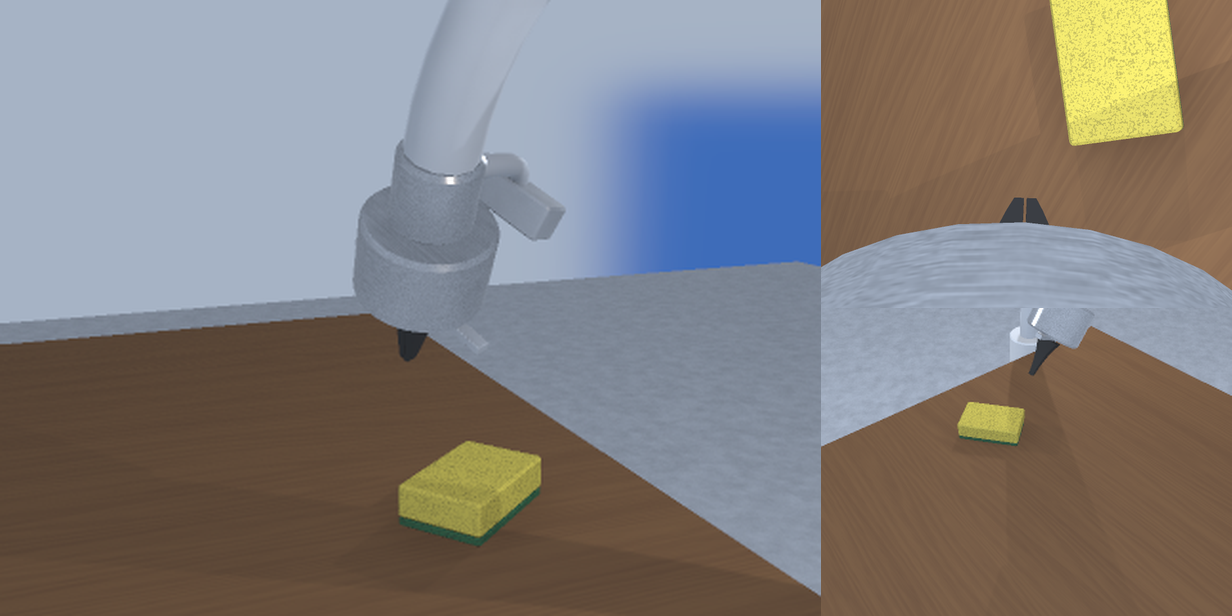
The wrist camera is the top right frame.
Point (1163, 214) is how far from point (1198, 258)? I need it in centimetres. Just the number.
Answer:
3.4
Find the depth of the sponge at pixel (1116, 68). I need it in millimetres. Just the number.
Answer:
190
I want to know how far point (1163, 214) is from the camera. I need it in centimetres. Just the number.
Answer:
21.5
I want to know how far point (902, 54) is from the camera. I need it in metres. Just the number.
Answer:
0.316
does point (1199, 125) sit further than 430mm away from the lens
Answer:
No
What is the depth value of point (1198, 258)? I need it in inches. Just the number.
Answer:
8.1
